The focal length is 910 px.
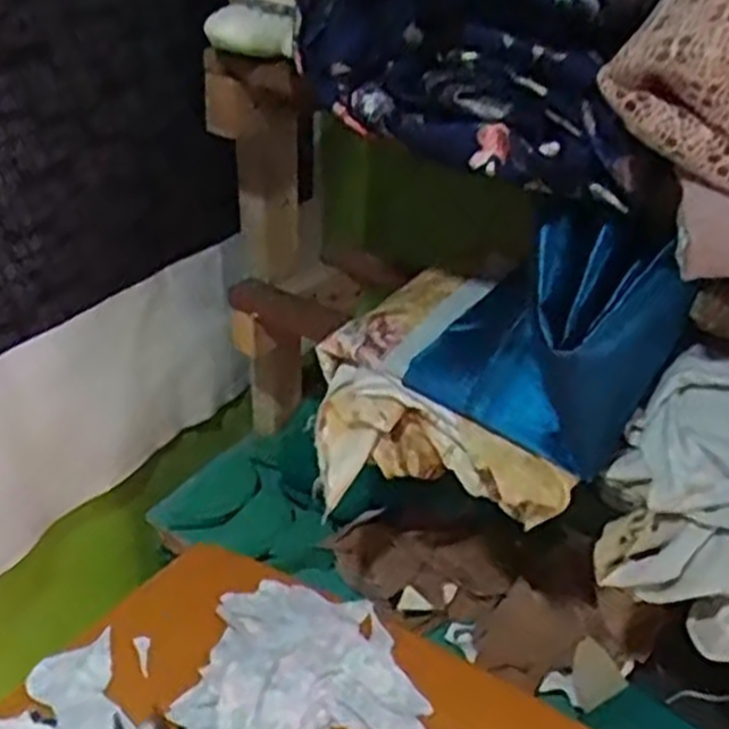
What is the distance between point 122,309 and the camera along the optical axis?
0.981m

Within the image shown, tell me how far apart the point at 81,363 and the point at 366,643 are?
0.430 meters

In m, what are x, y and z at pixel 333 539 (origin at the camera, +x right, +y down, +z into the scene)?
(-0.034, 0.190, 0.982)

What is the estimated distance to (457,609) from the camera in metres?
0.933

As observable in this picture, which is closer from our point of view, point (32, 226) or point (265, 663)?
point (265, 663)

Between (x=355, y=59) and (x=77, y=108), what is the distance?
303mm

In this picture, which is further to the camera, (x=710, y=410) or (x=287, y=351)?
(x=287, y=351)

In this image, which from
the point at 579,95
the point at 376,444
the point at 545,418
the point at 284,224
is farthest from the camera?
the point at 284,224

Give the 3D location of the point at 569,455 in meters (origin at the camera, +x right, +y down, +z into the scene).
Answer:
(0.159, 0.071, 0.703)

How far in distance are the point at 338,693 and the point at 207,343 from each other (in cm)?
51.9

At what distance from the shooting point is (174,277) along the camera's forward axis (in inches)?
41.02

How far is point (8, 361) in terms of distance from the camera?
2.892ft

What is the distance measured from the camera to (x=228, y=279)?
1.077 m

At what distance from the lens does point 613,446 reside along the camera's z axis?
0.706 m

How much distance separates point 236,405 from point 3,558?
1.171 feet

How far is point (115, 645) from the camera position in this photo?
76.1 centimetres

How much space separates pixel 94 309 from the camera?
0.945 meters

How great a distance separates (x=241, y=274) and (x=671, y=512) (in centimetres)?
58.9

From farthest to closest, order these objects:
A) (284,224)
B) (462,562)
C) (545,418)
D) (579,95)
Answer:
(284,224), (462,562), (545,418), (579,95)

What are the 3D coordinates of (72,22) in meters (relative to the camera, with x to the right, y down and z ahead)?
(-0.261, -0.306, 0.806)

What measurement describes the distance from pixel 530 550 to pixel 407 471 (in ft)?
0.853

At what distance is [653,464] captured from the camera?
0.677 metres

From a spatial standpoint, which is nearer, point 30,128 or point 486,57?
point 486,57
